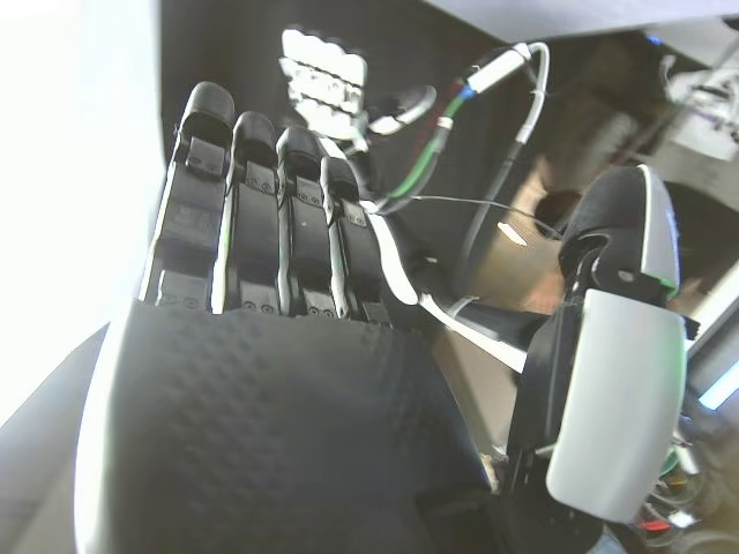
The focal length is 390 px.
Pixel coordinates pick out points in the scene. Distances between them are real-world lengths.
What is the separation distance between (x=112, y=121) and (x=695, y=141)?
1236mm

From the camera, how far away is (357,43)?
0.730 meters

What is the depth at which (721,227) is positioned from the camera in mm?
1197

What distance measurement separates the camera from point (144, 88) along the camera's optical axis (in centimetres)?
56.5

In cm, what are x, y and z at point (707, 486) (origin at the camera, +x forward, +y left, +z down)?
(34.0, -29.9, 16.7)

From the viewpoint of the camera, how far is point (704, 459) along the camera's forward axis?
1.115 feet

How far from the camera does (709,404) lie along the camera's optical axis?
0.433 meters

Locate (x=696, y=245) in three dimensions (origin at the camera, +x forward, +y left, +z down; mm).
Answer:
(1253, -1054, -197)

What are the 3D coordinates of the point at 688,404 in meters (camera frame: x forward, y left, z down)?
(0.433, -0.355, 0.116)

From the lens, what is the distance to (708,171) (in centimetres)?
115.1

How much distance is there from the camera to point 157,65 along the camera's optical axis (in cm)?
57.9

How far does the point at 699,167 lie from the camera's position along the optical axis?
1.165 metres

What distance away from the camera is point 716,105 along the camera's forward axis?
81.7 cm
